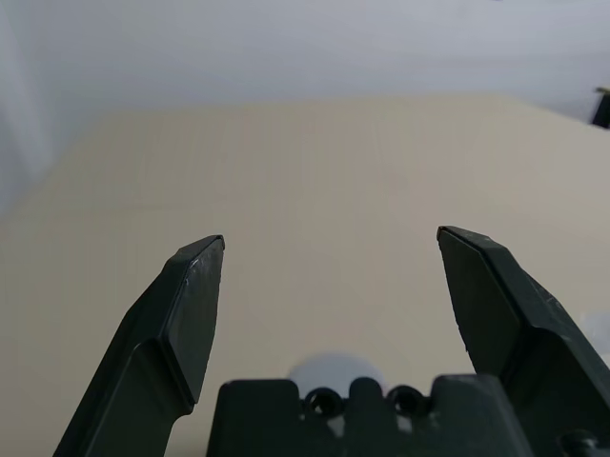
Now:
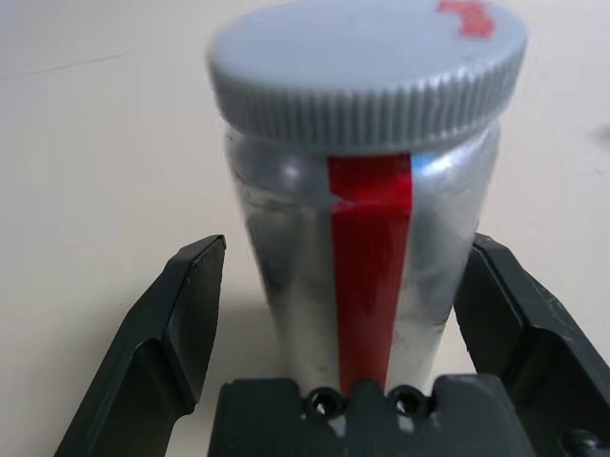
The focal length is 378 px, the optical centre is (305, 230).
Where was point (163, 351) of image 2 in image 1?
on the gripper
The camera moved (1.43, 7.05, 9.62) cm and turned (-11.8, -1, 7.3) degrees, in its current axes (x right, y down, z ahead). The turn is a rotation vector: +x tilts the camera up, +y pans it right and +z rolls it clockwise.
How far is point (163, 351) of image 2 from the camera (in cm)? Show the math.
Same point in image 1: it moves with the camera, so can't triangulate
Estimated depth ≈ 8.2 cm
